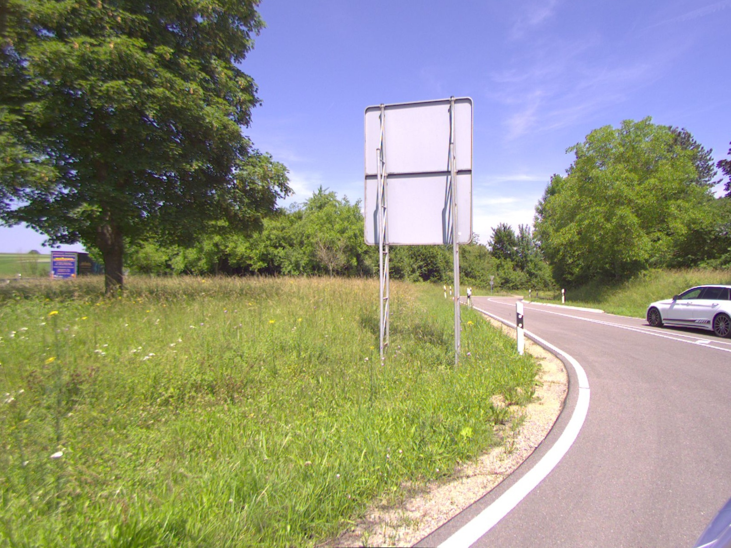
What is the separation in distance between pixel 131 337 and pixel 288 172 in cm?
998

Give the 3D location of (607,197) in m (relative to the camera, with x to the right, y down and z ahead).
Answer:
(18.17, -5.55, 33.22)

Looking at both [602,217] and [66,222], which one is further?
[602,217]

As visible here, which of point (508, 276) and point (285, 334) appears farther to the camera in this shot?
point (508, 276)

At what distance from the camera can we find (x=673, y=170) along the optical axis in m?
28.8

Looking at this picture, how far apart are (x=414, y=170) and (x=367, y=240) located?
5.00 feet

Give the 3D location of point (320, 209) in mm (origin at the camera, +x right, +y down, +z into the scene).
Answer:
(-4393, -6026, 44432)

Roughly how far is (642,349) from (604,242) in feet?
85.7

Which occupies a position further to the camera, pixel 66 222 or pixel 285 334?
pixel 66 222

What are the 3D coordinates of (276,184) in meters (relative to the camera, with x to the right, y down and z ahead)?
(-2.79, -2.73, 14.36)

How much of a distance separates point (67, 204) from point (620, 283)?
108 feet

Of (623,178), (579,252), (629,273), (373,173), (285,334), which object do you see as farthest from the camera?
(579,252)

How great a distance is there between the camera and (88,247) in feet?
51.1

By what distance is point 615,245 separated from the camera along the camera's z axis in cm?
3150

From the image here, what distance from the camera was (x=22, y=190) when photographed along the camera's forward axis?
1104 cm

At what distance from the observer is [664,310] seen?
14476 mm

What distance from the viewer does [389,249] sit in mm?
8307

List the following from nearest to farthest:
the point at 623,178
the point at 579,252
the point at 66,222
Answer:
the point at 66,222
the point at 623,178
the point at 579,252

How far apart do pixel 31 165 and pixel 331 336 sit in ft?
24.9

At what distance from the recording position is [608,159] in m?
30.2

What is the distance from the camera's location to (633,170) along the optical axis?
1172 inches

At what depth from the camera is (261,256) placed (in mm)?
45453

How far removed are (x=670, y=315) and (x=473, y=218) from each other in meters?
10.4
